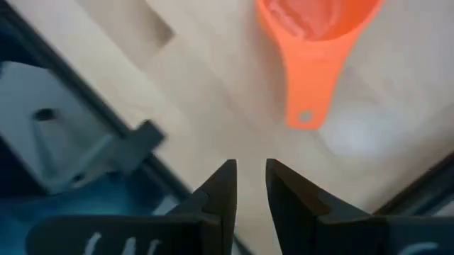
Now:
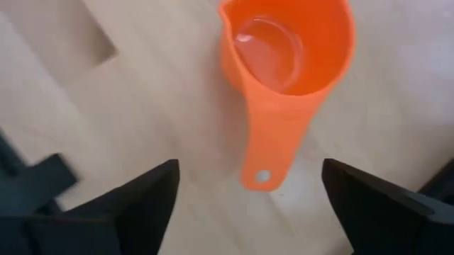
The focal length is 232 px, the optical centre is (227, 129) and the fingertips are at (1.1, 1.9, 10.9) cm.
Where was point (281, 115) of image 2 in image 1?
[315, 61]
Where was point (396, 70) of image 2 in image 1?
out of view
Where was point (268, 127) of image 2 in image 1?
[305, 74]
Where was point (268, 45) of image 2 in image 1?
out of view
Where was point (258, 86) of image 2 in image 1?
[290, 39]
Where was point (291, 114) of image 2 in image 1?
[326, 58]
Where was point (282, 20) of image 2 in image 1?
out of view
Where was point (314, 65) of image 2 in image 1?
[351, 5]
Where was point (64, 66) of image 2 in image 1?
[139, 52]
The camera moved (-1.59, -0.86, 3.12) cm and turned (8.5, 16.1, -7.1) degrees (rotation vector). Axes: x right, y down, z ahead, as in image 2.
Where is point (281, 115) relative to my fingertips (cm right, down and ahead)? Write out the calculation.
Match in image 1: (315, 61)
Lens distortion: small
With the camera's turn undone = (315, 61) rotated by (-8.5, -16.1, 7.1) degrees = (249, 107)
Parallax in x = 249 - 281 = -32 px
Pixels from centre = 249 - 227 = 22 px
Depth = (focal length · move right - pixels from centre · move ahead) / parallax = (232 · (-1.59) - 22 · 3.12) / (-32) = (-368.88 - 68.64) / (-32) = -437.52 / (-32) = 13.7 cm
Right of the camera = (x - centre x) · depth / focal length = (281 - 227) · 13.7 / 232 = 3.2 cm
Down from the camera = (y - centre y) · depth / focal length = (115 - 129) · 13.7 / 232 = -0.8 cm
From the fingertips = (right, down, depth) - fingertips = (3.2, -0.8, 13.7) - (1.1, 1.9, 10.9) = (2.1, -2.7, 2.8) cm
Between the fingers? no
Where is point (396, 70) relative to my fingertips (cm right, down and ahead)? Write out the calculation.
Match in image 1: out of view, so can't triangulate
Depth ≈ 22.6 cm
Right of the camera ≈ 16.7 cm
Down from the camera ≈ -5.8 cm
From the fingertips = (right, down, depth) - fingertips = (16.7, -5.8, 22.6) - (1.1, 1.9, 10.9) = (15.6, -7.7, 11.7) cm
Between the fingers? no
